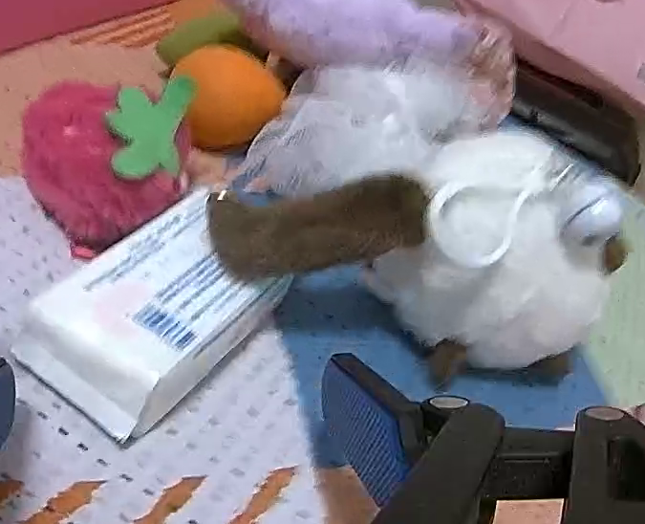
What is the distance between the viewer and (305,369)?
0.218 metres

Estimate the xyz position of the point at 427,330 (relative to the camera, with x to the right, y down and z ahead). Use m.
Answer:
(0.032, 0.021, 0.216)

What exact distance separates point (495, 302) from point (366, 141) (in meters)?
0.083

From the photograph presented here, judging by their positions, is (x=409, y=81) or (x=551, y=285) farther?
(x=409, y=81)

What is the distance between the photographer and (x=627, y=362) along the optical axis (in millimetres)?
268

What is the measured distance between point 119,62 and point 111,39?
3.2cm

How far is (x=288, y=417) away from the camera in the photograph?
0.668 feet

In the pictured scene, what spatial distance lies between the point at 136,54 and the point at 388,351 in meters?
0.207

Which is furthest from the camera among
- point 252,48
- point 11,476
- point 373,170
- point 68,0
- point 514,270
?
point 68,0

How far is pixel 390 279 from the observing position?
212mm

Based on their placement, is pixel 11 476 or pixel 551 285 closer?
pixel 11 476

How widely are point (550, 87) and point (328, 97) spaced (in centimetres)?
70.3

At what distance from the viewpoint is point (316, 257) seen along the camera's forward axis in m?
0.199

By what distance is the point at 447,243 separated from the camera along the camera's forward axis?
0.197 meters

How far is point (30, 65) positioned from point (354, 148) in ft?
0.543

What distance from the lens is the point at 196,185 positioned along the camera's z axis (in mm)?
272

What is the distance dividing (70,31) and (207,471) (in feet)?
0.889

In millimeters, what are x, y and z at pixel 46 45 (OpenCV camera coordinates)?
(-136, -109, 329)

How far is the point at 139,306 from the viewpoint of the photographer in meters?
0.186

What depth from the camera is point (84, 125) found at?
22.7 cm

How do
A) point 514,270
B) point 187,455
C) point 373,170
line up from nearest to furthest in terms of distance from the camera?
point 187,455 < point 514,270 < point 373,170

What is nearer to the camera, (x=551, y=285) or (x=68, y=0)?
(x=551, y=285)

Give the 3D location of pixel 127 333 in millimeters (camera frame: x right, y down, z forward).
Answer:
(-49, 19, 179)
